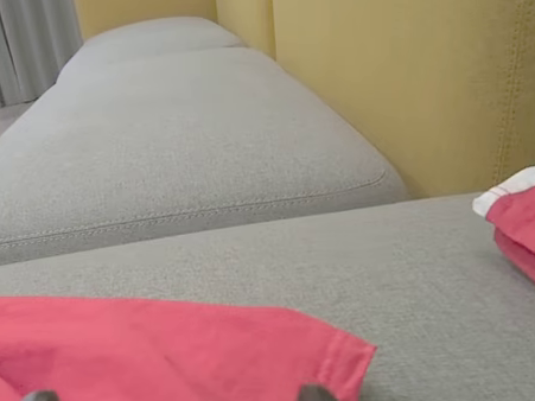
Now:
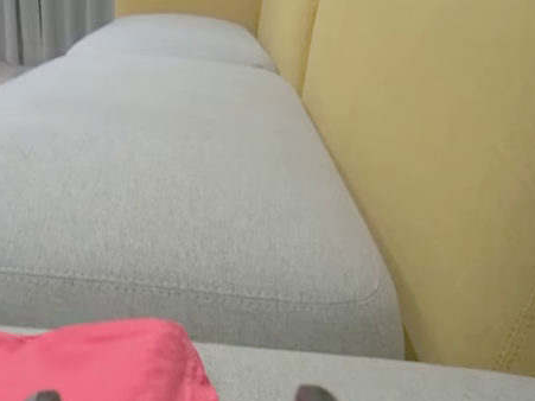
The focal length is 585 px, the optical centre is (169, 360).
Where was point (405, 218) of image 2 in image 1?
[393, 123]
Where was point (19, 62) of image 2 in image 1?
[1, 104]
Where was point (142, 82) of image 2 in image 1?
[143, 79]
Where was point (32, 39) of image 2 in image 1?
[9, 81]
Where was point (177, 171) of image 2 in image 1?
[204, 130]
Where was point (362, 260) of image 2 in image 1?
[367, 156]
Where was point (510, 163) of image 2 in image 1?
[461, 49]
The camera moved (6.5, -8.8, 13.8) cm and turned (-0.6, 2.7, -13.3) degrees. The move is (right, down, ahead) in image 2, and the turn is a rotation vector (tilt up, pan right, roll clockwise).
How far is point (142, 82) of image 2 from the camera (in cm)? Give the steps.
Match in image 1: (143, 79)
Lens distortion: small
With the camera's turn undone = (143, 79) rotated by (0.6, -2.7, 13.3) degrees = (182, 70)
Shift in x = 182 - 142 = 40 px
Pixels from centre = 182 - 169 = 13 px
Depth = (focal length * move right - pixels from centre * move ahead) / shift = (585 * 6.5 - 13 * 13.8) / 40 = (3802.5 - 179.4) / 40 = 3623.1 / 40 = 90.6 cm
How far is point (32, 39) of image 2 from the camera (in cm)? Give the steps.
Match in image 1: (9, 81)
Lens distortion: small
With the camera's turn undone = (9, 81) rotated by (0.6, -2.7, 13.3) degrees = (49, 37)
Shift in x = 49 - 32 = 17 px
Pixels from centre = 49 - 169 = -120 px
Depth = (focal length * move right - pixels from centre * move ahead) / shift = (585 * 6.5 - (-120) * 13.8) / 17 = (3802.5 - (-1656)) / 17 = 5458.5 / 17 = 321.1 cm
